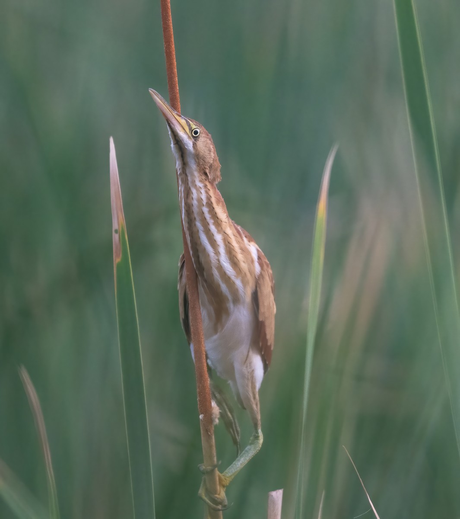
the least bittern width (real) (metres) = 0.059
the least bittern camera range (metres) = 0.533
